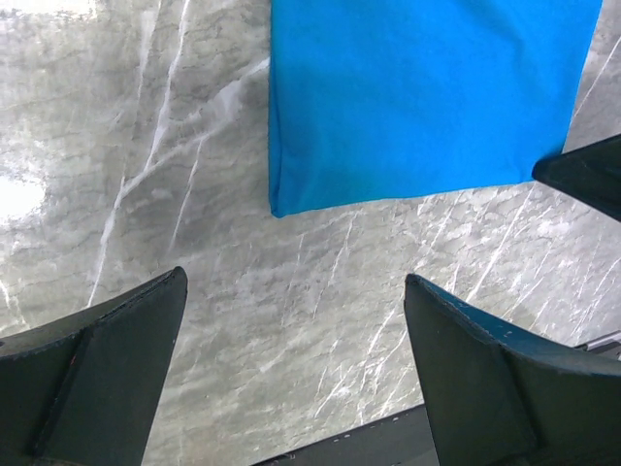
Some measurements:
How far does the hand have to reach forward to get level with the blue cloth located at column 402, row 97? Round it. Write numbers in words.
Eleven centimetres

What's the left-right separation from the fingertips to the blue cloth? Round it. Write numbers in words.
Six centimetres right

